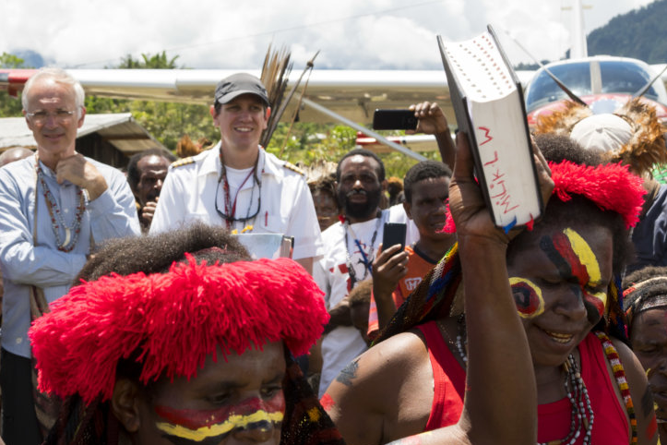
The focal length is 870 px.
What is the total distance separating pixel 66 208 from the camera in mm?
4441

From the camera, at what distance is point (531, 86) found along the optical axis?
11.6 metres

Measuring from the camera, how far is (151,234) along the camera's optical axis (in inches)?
87.9

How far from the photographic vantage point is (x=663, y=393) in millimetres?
3094

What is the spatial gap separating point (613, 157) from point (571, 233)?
6.76 ft

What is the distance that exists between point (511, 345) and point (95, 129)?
568 inches

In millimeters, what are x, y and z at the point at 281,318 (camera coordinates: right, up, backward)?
(-112, -206, -1865)

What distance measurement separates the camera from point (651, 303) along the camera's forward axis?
3184 millimetres

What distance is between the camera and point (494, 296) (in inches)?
74.8

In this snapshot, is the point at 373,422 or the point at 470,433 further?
the point at 373,422

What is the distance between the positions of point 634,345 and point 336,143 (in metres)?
13.8

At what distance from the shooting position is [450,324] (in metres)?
2.49

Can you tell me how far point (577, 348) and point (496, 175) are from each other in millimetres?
1099

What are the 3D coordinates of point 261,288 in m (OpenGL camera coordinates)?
(-0.15, -0.14, -1.84)

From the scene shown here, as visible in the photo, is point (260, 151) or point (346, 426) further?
point (260, 151)

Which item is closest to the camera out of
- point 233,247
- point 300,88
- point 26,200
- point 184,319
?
point 184,319

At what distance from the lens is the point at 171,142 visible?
97.2 feet

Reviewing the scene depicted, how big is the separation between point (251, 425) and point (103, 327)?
37 cm

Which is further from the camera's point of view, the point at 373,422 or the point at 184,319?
the point at 373,422

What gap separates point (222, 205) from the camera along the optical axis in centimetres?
453

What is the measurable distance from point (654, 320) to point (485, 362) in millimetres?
1481

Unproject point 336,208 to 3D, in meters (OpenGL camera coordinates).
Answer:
(0.02, 0.13, -7.91)

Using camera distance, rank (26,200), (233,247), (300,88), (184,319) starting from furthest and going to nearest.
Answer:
(300,88) > (26,200) > (233,247) > (184,319)
